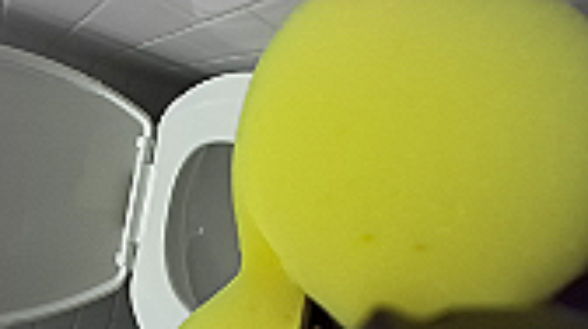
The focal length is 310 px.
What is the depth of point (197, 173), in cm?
46.5
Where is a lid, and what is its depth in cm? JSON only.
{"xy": [71, 127], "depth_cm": 47.0}
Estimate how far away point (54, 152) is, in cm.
46.2
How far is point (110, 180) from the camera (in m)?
0.49
